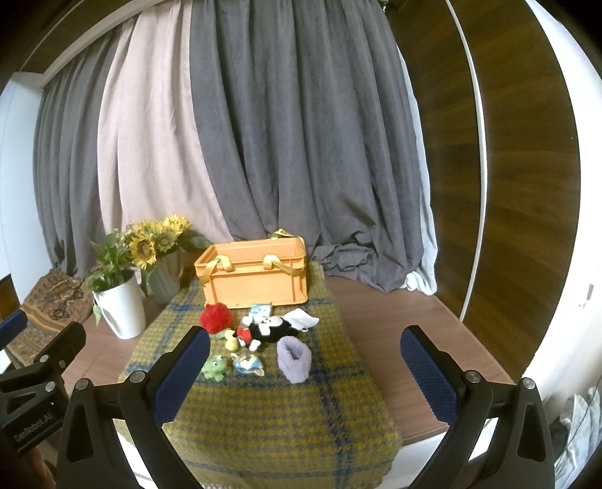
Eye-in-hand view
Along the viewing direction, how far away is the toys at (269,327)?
Around 18.2 inches
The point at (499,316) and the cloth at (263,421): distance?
Around 19.5 inches
